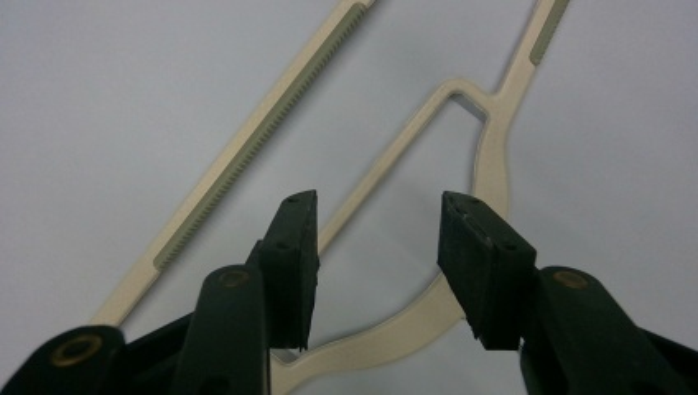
camera-to-point at x=598, y=229 distance ... 0.156 m
the ribbed grey strip at x=247, y=162 range from camera ... 0.165 m
